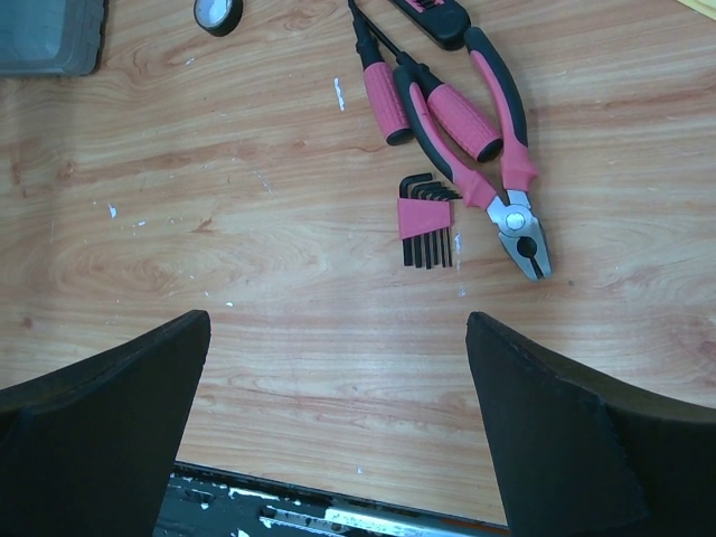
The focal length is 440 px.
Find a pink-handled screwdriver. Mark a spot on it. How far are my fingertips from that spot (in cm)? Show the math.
Where the fingertips would meet: at (336, 323), depth: about 14.9 cm
Pink-handled screwdriver: at (384, 100), depth: about 28.5 cm
Forward = object depth - fingertip depth = 28.5 - 14.9 = 13.6 cm
Right of the fingertips: about 2.6 cm
Down from the fingertips: about -12.8 cm
Straight-line distance = sqrt(forward^2 + right^2 + down^2) = sqrt(13.6^2 + 2.6^2 + (-12.8)^2) = 18.9 cm
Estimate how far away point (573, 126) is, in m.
0.259
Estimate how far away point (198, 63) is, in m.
0.378
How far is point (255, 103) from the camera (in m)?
0.353
